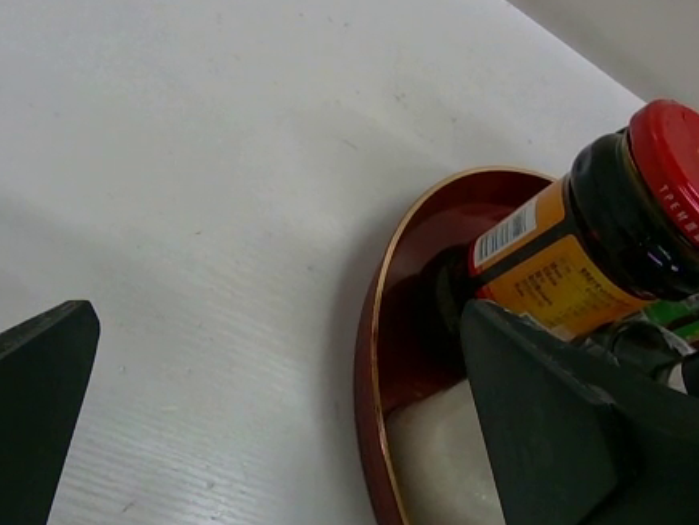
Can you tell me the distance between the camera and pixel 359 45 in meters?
0.390

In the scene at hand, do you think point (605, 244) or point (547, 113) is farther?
point (547, 113)

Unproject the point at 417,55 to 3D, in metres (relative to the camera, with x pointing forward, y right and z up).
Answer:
(0.422, 0.045, 0.139)

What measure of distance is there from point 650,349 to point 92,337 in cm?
15.8

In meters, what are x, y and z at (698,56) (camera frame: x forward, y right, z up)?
(0.598, 0.322, 0.190)

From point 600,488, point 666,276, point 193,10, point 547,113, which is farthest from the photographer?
point 547,113

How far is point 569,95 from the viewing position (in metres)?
0.524

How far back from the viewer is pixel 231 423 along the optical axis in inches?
9.07

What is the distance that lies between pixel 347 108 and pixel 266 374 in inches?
6.74

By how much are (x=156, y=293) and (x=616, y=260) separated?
167mm

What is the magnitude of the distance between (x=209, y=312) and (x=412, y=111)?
0.204 meters

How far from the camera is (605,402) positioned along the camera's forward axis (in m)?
0.086

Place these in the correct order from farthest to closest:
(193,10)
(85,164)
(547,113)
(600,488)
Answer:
1. (547,113)
2. (193,10)
3. (85,164)
4. (600,488)

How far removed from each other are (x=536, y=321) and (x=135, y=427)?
157 mm

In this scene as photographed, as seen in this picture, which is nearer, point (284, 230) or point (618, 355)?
point (618, 355)

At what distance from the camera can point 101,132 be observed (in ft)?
0.838

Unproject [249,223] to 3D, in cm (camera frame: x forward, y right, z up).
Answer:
(27.8, -4.5, 1.7)

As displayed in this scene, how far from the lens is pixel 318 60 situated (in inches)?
14.15

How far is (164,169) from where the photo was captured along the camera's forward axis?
265 millimetres

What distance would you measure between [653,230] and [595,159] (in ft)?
0.109

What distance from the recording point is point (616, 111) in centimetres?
55.9

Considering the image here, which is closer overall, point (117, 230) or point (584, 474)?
point (584, 474)

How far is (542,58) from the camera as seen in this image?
0.528 metres
